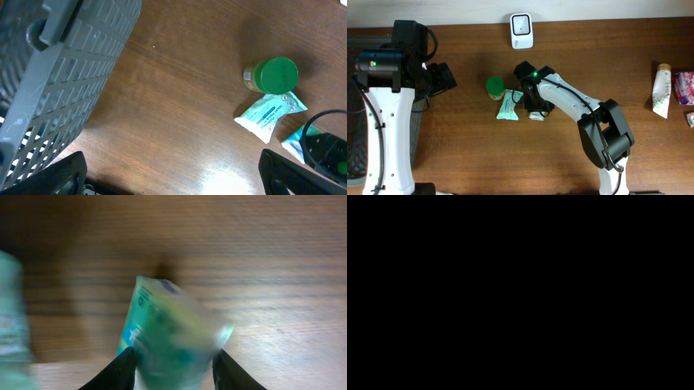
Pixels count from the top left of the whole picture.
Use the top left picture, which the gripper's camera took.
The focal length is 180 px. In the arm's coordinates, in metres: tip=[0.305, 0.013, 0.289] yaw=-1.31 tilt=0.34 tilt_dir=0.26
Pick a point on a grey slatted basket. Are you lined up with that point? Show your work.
Grey slatted basket: at (59, 70)
Going straight down, the gripper lands at: (173, 98)
Offset right in the image ~ -0.109 m
Offset up in the image ~ 0.051 m
Image right, in the arm's axes = (cos(yaw), sin(yaw)) = (cos(-1.31), sin(-1.31)) = (0.258, -0.966)
Image up, in the arm's axes = (-sin(yaw), cos(yaw)) = (0.966, 0.258)
Move = offset right * image right + offset up * image up = -0.109 * (0.258, -0.966) + 0.051 * (0.966, 0.258) = (0.021, 0.118) m
Goal = tip + move = (0.305, 0.013) + (0.021, 0.118) = (0.326, 0.131) m
Length of the move = sqrt(0.021**2 + 0.118**2) = 0.120 m
Lined up (within 0.02 m)? 0.120 >= 0.02, so no
